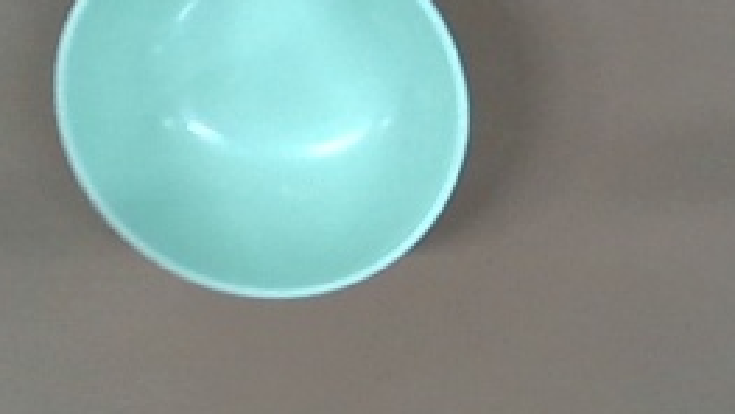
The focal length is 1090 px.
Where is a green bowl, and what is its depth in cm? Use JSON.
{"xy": [258, 76], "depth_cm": 40.1}
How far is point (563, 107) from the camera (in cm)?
39.3
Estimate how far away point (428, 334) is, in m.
0.438
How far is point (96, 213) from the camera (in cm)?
43.9
